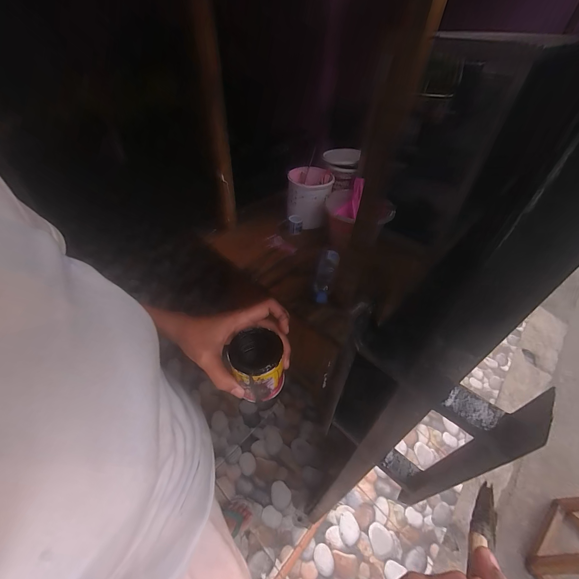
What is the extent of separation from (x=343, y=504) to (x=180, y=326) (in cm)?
118.8

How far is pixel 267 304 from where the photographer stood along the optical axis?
1.038 ft

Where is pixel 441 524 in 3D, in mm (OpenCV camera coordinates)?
(624, 965, 1125)

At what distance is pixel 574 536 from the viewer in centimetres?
109.4

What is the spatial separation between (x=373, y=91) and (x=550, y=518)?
187.2 centimetres

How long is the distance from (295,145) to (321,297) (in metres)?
1.16

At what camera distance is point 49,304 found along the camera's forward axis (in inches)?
7.71

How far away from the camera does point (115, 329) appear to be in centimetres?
24.0

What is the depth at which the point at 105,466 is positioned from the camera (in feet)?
0.60

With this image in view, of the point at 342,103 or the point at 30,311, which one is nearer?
the point at 30,311

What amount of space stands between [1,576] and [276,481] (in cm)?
116.4

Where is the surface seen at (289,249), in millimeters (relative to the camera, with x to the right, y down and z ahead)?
(-1, -149, 1021)

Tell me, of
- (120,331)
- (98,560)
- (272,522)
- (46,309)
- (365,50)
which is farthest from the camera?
(272,522)

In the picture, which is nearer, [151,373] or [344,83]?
[151,373]

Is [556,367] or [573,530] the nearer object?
[573,530]

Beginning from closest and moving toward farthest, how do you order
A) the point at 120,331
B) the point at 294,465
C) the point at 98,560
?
the point at 98,560, the point at 120,331, the point at 294,465

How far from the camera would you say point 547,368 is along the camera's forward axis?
5.494ft

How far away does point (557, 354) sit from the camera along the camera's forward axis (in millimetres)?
1794

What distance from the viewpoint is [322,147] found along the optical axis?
1507 mm

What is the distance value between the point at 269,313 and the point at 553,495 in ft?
5.81

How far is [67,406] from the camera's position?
0.602 ft

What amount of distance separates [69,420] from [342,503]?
1259 mm

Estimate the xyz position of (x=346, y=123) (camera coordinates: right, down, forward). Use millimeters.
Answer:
(256, -752, 1241)
